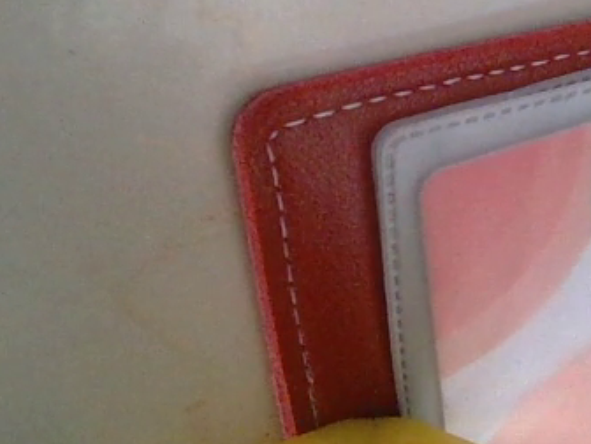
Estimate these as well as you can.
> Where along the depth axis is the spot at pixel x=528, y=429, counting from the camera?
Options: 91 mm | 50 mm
91 mm
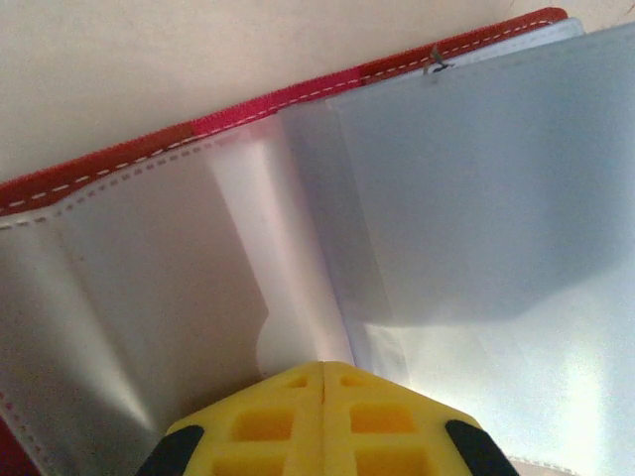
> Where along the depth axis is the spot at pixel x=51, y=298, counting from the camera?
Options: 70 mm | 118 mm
70 mm
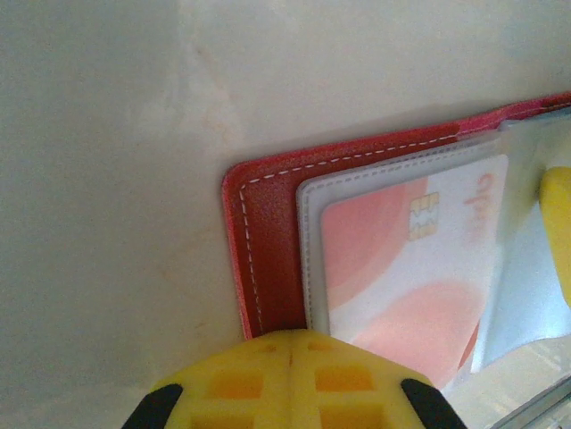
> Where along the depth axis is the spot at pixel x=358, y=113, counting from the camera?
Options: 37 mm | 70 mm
70 mm
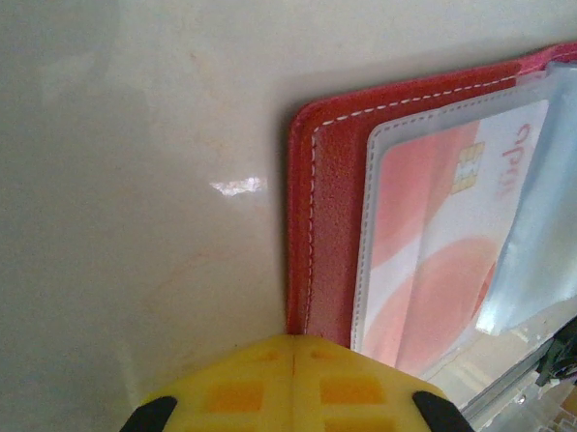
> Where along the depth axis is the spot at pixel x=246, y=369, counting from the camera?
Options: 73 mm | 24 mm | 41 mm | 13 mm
73 mm
